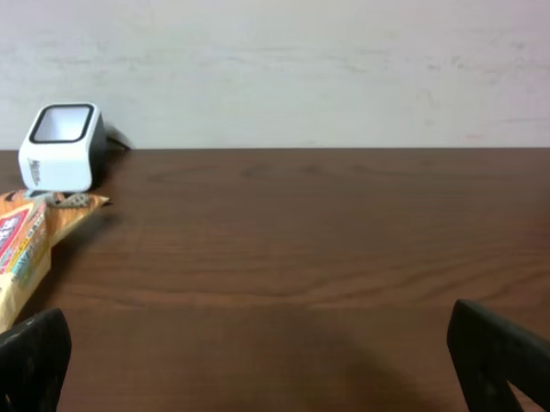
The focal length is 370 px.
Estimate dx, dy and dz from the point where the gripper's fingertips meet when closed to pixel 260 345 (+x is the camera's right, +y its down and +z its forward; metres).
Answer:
(-0.005, 0.071, 0.188)

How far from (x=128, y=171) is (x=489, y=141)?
1.881ft

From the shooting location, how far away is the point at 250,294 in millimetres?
328

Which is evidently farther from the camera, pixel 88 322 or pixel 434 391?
pixel 88 322

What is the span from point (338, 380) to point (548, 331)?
0.179 meters

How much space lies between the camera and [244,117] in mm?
580

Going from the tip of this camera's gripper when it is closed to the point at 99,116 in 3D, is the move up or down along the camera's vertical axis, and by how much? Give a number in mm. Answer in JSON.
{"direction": "up", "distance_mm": 159}

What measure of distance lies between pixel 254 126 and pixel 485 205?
337 mm

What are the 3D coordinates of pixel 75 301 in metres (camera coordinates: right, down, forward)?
(-0.174, 0.083, 0.312)

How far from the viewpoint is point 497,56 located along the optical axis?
0.557 metres

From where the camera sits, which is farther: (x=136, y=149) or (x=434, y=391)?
(x=136, y=149)

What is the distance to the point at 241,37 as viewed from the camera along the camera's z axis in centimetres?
52.0

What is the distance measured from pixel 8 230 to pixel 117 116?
296 millimetres

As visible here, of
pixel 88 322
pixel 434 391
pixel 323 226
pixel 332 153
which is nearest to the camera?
pixel 434 391

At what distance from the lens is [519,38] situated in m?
0.547

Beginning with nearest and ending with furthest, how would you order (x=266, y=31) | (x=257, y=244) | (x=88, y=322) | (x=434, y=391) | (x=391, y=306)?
(x=434, y=391)
(x=88, y=322)
(x=391, y=306)
(x=257, y=244)
(x=266, y=31)

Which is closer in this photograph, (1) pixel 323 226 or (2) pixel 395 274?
(2) pixel 395 274

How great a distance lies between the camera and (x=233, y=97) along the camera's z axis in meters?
0.563

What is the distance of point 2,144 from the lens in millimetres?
577

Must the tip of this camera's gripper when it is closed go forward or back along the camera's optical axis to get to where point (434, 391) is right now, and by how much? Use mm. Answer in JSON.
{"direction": "forward", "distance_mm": 162}

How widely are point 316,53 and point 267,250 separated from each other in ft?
1.035

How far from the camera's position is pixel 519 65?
1.857 ft

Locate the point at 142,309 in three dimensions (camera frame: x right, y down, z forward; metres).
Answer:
(-0.112, 0.088, 0.307)

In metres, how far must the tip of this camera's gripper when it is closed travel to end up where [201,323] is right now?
0.219

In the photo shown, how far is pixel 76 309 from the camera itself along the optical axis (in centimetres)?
30.4

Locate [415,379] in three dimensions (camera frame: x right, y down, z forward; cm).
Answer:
(9.7, 12.1, 26.5)

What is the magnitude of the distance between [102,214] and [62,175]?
0.083m
